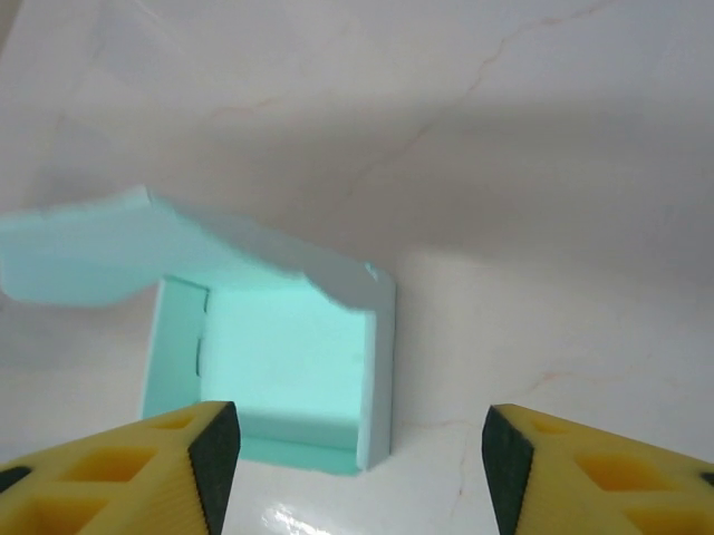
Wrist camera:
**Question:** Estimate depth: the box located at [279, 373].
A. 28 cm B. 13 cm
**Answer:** A

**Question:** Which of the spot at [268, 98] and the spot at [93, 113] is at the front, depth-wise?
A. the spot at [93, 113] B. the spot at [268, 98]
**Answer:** B

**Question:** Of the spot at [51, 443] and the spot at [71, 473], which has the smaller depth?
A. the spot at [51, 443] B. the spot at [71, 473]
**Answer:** B

